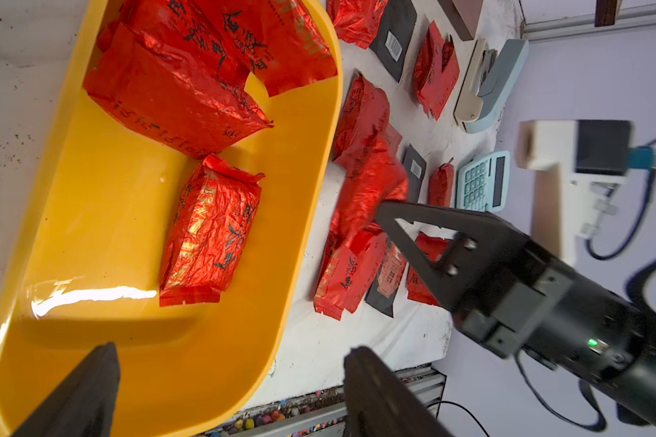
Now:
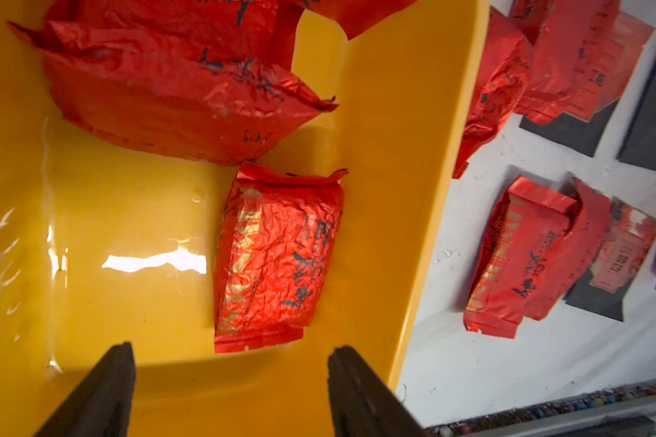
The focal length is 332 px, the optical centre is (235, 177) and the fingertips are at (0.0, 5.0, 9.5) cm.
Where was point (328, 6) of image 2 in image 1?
[264, 73]
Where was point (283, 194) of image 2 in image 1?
[229, 181]
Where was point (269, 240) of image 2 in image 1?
[216, 212]
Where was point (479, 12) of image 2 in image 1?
[338, 98]
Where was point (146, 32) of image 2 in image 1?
[190, 55]
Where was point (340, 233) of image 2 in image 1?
[256, 217]
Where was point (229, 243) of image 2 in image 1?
[190, 210]
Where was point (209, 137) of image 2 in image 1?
[203, 127]
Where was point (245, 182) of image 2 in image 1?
[206, 168]
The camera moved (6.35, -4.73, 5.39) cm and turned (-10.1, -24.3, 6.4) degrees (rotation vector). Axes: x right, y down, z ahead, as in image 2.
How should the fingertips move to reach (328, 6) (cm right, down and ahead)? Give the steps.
Same point in image 1: (264, 73)
Lens distortion: small
Corrected for the turn = (264, 73) rotated by (10.1, 24.3, -6.4) degrees = (411, -29)
Disparity in x = 411 - 328 = 83 px
Pixels from centre = 411 - 235 = 176 px
Depth = (focal length · move right - pixels from centre · move ahead) / disparity = (332 · 6.35 - 176 · 5.39) / 83 = (2108.2 - 948.64) / 83 = 1159.56 / 83 = 14.0 cm
Right of the camera ≈ 3.9 cm
Down from the camera ≈ -6.8 cm
From the fingertips = (right, down, depth) - fingertips = (3.9, -6.8, 14.0) - (0.0, 5.0, 9.5) = (3.9, -11.8, 4.5) cm
Would the fingertips close on that exact spot? no
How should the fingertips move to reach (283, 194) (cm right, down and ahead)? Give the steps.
Same point in image 1: (229, 181)
Lens distortion: small
Corrected for the turn = (229, 181) rotated by (10.1, 24.3, -6.4) degrees = (376, 111)
Disparity in x = 376 - 283 = 93 px
Pixels from centre = 376 - 235 = 141 px
Depth = (focal length · move right - pixels from centre · move ahead) / disparity = (332 · 6.35 - 141 · 5.39) / 93 = (2108.2 - 759.99) / 93 = 1348.21 / 93 = 14.5 cm
Right of the camera = (x - centre x) · depth / focal length = (283 - 235) · 14.5 / 332 = 2.1 cm
Down from the camera = (y - centre y) · depth / focal length = (194 - 177) · 14.5 / 332 = 0.7 cm
From the fingertips = (right, down, depth) - fingertips = (2.1, 0.7, 14.5) - (0.0, 5.0, 9.5) = (2.1, -4.3, 5.0) cm
Would the fingertips close on that exact spot? no
